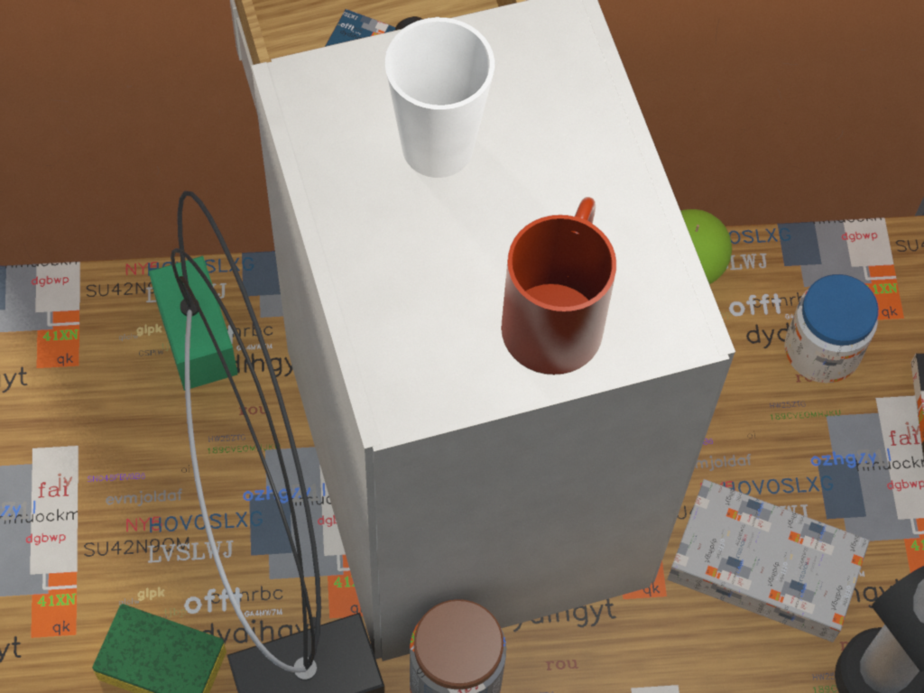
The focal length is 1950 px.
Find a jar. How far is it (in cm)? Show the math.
Pixel: (832, 328)
Edge pixels: (806, 377), (856, 279)
Size in pixels = sqrt((856 - 806)^2 + (377 - 279)^2) = 110 px
Real size: about 11.0 cm
Depth = focal length * real size / size in pixels = 1950 * 11.0 / 110 = 195.0 cm
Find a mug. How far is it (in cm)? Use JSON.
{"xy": [558, 278], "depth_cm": 135.8}
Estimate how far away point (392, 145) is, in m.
1.417
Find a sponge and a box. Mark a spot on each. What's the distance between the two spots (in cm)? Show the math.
Sponge: pixel (157, 655), depth: about 171.4 cm
Box: pixel (769, 560), depth: about 176.4 cm
Difference in the image plane: about 55.2 cm
Depth difference = 176.4 - 171.4 = 5.0 cm
Straight-line distance = sqrt(difference in the image plane^2 + depth difference^2) = sqrt(55.2^2 + 5.0^2) = 55.4 cm
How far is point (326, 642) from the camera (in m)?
1.683
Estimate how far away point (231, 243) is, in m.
2.314
